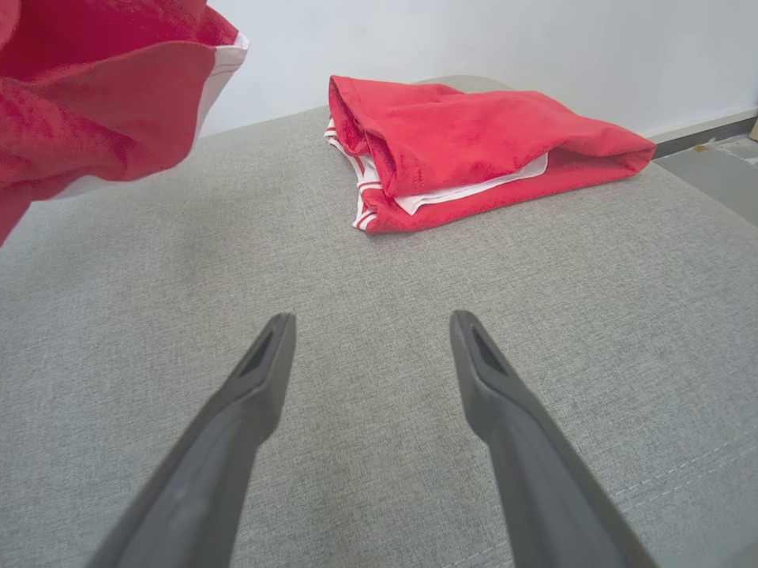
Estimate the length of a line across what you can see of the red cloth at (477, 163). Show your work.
Real span ≈ 20.5 cm
Endpoints: (347, 153), (629, 176)
Apparent span = √((629 - 347)² + (176 - 153)²) = 283 px
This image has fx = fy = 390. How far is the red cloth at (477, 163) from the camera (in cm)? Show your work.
Distance = focal length · real span / apparent span = 390 · 20.5 / 283 = 28.3 cm
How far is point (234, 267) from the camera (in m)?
0.25
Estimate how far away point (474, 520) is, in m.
0.16
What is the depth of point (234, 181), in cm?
32.6
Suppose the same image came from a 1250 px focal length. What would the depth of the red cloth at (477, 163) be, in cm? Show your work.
Distance = focal length · real span / apparent span = 1250 · 20.5 / 283 = 90.5 cm
